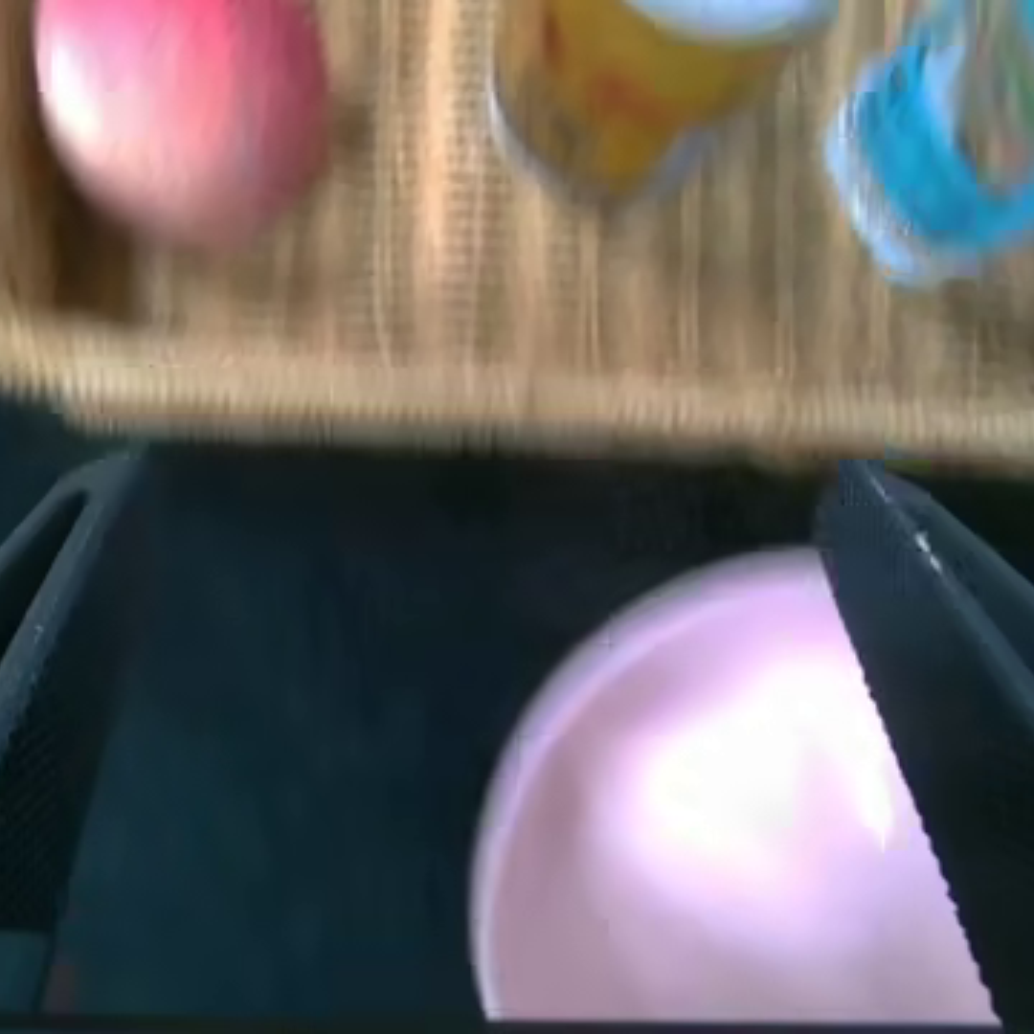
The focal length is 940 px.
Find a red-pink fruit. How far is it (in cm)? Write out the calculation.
Position in the image: (185, 81)
Edge pixels: (47, 123), (328, 123)
Apparent size = 328 − 47 = 281 px
True size ≈ 6.6 cm
Distance from the camera = focal length × true size ÷ apparent size = 940 × 6.6 ÷ 281 = 22.1 cm
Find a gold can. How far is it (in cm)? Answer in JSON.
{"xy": [627, 76], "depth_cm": 19.1}
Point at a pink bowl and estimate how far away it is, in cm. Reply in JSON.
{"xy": [708, 886], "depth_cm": 26.2}
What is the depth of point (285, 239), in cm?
26.0
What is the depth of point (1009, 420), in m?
0.203
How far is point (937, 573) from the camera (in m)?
0.100
